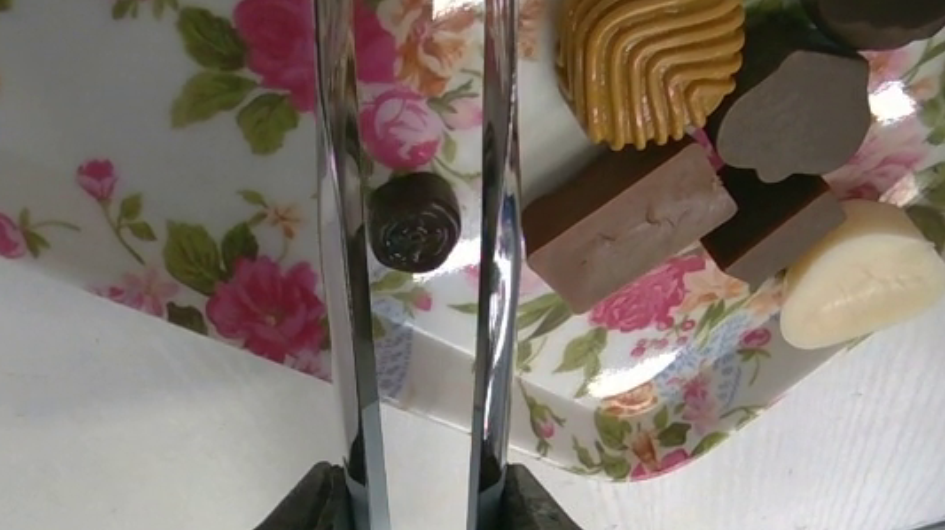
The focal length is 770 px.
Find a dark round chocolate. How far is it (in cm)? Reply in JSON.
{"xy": [413, 222], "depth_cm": 14.2}
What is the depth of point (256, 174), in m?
0.137
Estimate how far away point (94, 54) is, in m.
0.118
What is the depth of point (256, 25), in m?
0.118
